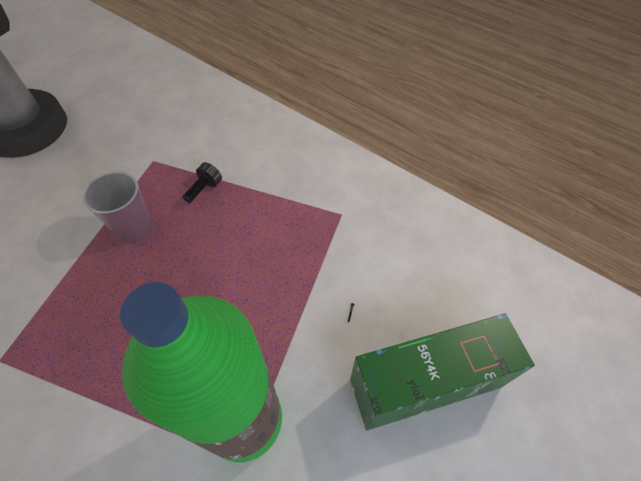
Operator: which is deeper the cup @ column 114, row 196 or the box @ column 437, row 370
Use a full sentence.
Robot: Comparing the box @ column 437, row 370 and the cup @ column 114, row 196, the more distant object is the cup.
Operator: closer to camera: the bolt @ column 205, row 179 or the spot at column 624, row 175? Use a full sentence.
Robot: Of the bolt @ column 205, row 179 and the spot at column 624, row 175, the one in front from the camera's view is the bolt @ column 205, row 179.
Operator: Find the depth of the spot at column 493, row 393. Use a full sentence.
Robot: Relative to the camera, the spot at column 493, row 393 sits at a depth of 0.491 m.
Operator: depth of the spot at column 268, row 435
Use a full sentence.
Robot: Judging by eye, the spot at column 268, row 435 is 0.412 m from the camera.
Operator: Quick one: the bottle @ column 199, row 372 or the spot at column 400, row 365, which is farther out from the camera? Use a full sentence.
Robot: For the spot at column 400, row 365 versus the bottle @ column 199, row 372, the deeper object is the spot at column 400, row 365.
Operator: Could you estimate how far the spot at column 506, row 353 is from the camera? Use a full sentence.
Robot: Looking through the camera, the spot at column 506, row 353 is about 0.421 m away.
